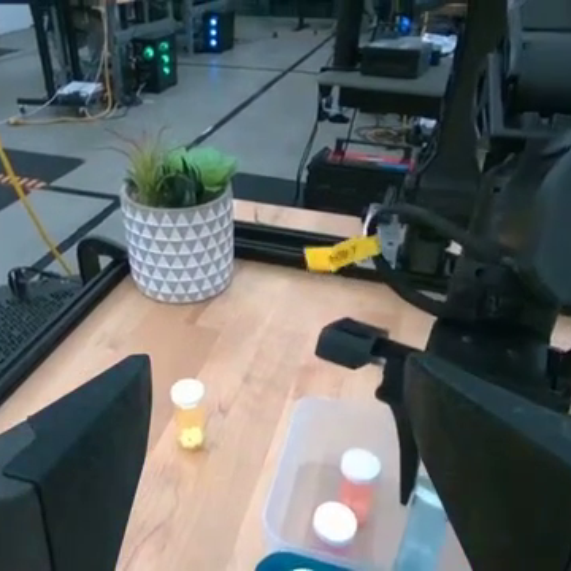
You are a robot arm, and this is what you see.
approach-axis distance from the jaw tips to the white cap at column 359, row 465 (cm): 19.2
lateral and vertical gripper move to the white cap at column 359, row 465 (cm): right: 7.5 / down: 17.7
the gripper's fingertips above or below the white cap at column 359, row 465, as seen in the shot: above
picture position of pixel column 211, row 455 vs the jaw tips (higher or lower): lower
